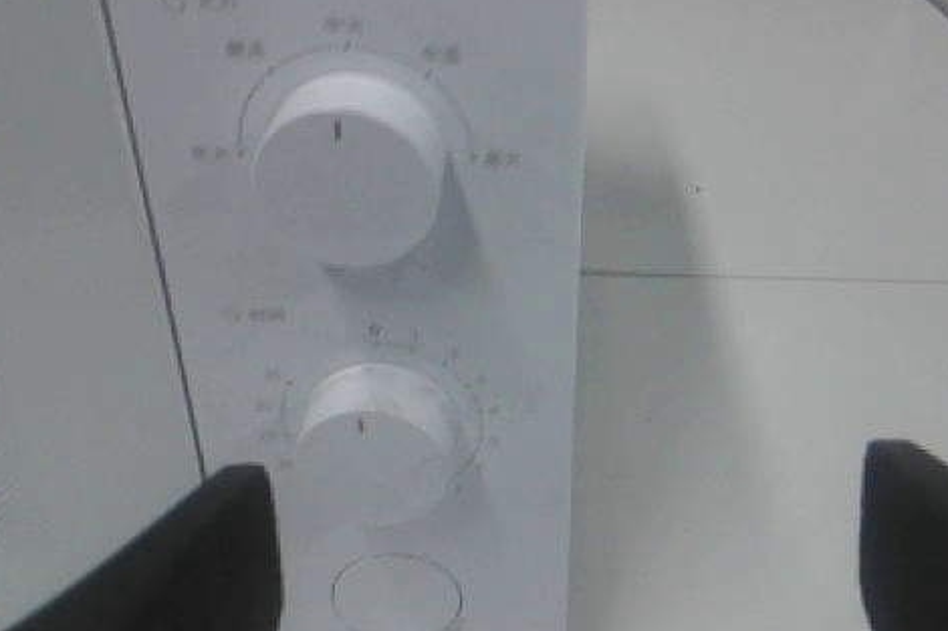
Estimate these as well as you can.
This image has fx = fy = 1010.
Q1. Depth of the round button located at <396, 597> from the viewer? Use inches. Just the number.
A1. 11.0

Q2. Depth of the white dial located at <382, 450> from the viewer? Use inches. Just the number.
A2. 9.0

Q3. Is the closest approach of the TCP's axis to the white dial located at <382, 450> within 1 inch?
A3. Nope.

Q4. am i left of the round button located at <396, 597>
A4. Nope.

